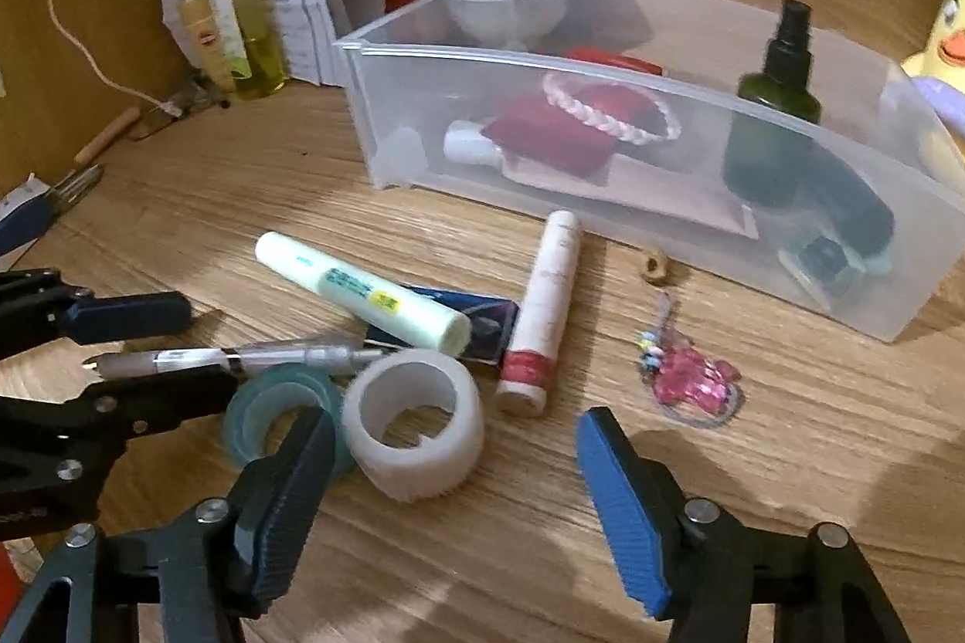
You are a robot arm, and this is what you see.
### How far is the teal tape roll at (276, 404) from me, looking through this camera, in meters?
The camera is 0.143 m from the teal tape roll at (276, 404).

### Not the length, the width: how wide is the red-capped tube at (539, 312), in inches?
Something like 0.6 in.

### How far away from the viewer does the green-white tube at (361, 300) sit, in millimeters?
It's roughly 153 mm from the lens.

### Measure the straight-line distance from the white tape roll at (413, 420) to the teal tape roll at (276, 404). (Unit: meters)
Around 0.044 m, point to point.

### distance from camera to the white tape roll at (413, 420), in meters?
It's 0.146 m away.

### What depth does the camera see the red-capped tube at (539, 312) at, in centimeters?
It's about 15.0 cm away.

